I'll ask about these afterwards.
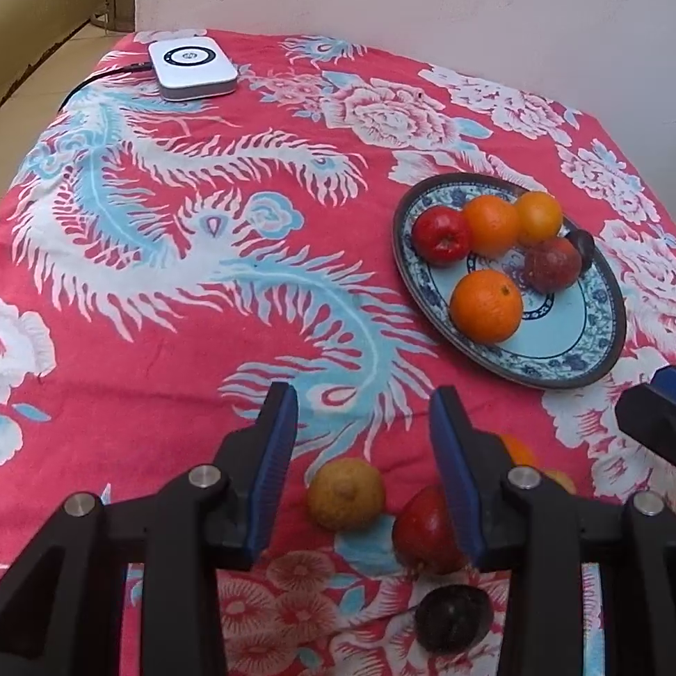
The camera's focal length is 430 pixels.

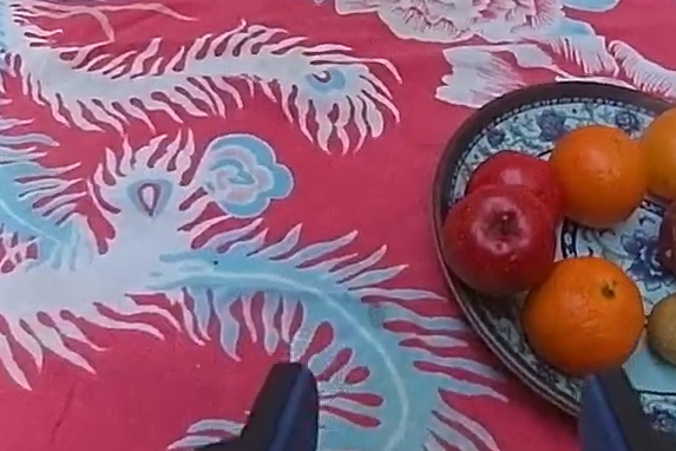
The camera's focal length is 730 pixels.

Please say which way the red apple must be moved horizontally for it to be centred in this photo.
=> Left.
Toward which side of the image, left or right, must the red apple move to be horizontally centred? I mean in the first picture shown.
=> Left.
